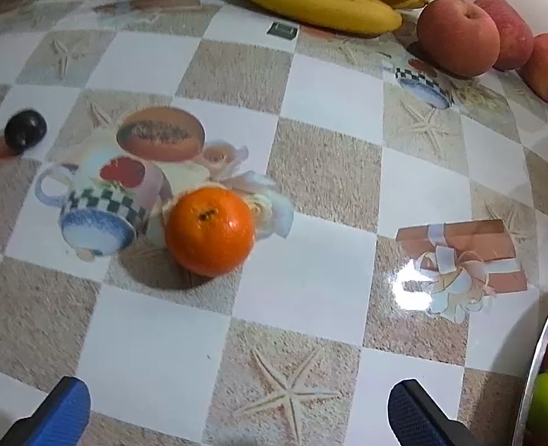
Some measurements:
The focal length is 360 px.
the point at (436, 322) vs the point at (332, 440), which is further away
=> The point at (436, 322)
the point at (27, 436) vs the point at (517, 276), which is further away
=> The point at (517, 276)
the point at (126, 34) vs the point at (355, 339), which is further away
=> The point at (126, 34)
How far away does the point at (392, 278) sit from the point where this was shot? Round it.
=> Around 0.18 meters
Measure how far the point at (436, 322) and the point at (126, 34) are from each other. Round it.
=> Around 0.29 meters
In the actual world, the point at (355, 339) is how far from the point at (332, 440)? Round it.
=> Around 0.05 meters
